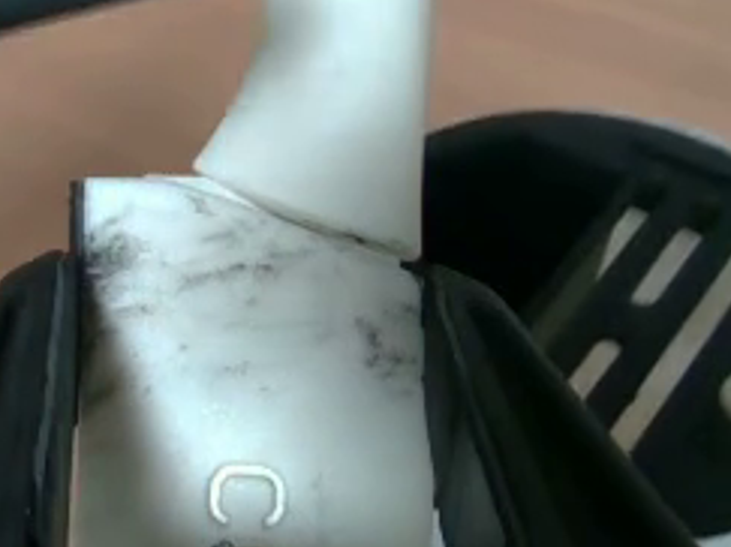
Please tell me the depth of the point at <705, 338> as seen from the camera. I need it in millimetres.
roughly 277 mm
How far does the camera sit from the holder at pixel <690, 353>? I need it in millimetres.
roughly 274 mm
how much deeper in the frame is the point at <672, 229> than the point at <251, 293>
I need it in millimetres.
roughly 164 mm
